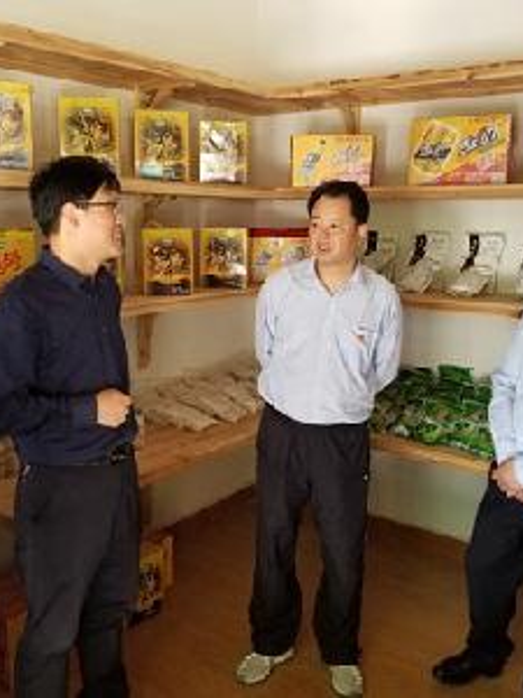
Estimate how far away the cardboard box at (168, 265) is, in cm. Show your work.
Opposite edges: (166, 227), (166, 295)
Physical span ≈ 30.5 cm
Apparent span = 295 - 227 = 68 px
Focal length ≈ 700 px
Depth = focal length · physical span / apparent span = 700 · 30.5 / 68 = 314.0 cm
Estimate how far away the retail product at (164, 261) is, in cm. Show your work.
Opposite edges: (167, 227), (167, 295)
Physical span ≈ 30.5 cm
Apparent span = 295 - 227 = 68 px
Depth = focal length · physical span / apparent span = 700 · 30.5 / 68 = 314.0 cm
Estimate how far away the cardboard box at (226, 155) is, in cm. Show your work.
Opposite edges: (223, 120), (223, 183)
Physical span ≈ 29.9 cm
Apparent span = 183 - 120 = 63 px
Depth = focal length · physical span / apparent span = 700 · 29.9 / 63 = 332.2 cm
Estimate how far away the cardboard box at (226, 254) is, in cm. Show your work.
Opposite edges: (223, 227), (223, 288)
Physical span ≈ 30.2 cm
Apparent span = 288 - 227 = 61 px
Depth = focal length · physical span / apparent span = 700 · 30.2 / 61 = 346.6 cm
